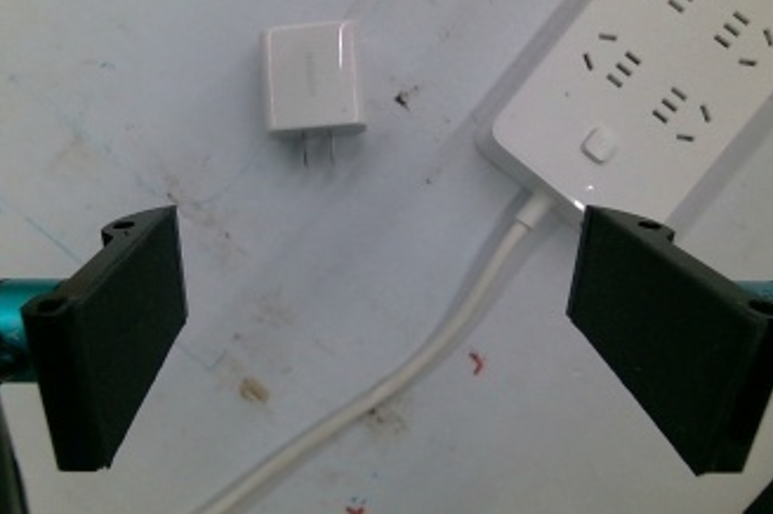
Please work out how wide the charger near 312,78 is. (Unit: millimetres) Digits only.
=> 42
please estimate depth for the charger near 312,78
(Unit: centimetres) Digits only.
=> 23.1
